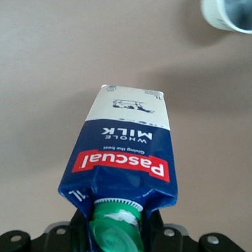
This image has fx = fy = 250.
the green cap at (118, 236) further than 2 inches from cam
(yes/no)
yes

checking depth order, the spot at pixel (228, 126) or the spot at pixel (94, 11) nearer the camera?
the spot at pixel (94, 11)

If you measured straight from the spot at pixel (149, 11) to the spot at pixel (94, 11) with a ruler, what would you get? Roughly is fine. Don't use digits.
three inches

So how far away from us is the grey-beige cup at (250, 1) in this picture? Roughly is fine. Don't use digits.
fourteen inches

